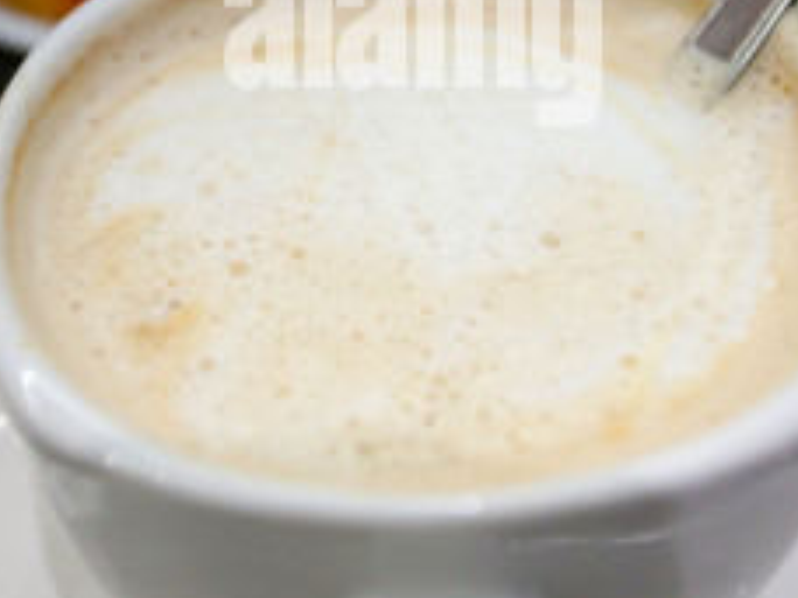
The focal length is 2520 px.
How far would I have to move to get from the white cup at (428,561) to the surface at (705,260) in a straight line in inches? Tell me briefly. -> Roughly 2.3 in in a straight line.
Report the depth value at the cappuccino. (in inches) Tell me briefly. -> The depth is 11.6 in.
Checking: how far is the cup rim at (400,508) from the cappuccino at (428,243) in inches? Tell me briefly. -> They're about 1.9 in apart.
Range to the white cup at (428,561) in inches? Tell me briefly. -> 10.0 in from the camera.
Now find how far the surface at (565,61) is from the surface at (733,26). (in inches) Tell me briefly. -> roughly 1.0 in
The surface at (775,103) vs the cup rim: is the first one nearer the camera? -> no
